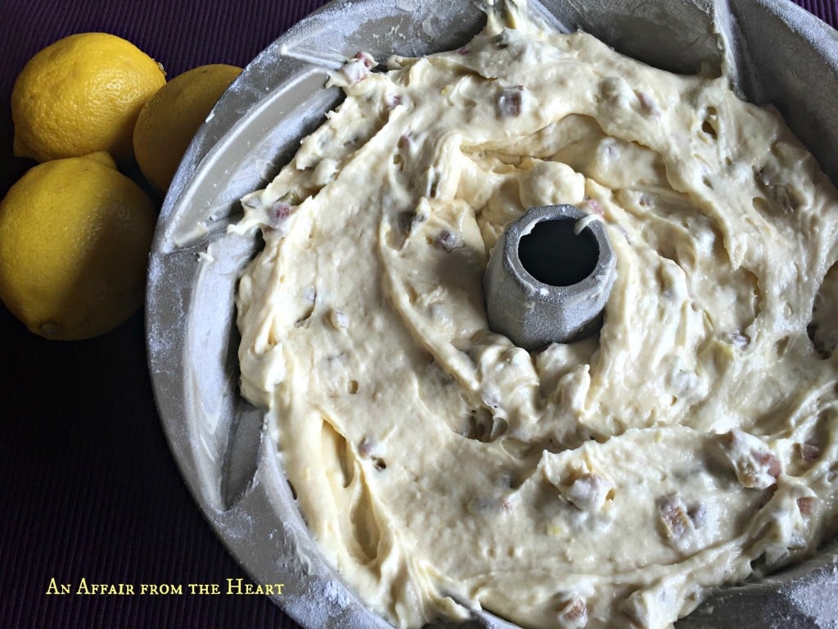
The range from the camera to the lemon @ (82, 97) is 452 millimeters.
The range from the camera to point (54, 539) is 445 millimeters.
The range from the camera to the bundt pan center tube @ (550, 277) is 396 millimeters.
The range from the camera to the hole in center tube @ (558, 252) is 388 millimeters.
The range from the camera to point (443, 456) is 365 millimeters.
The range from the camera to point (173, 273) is 376 millimeters.
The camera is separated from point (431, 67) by 418 millimeters.
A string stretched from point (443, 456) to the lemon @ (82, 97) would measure 224 millimeters.
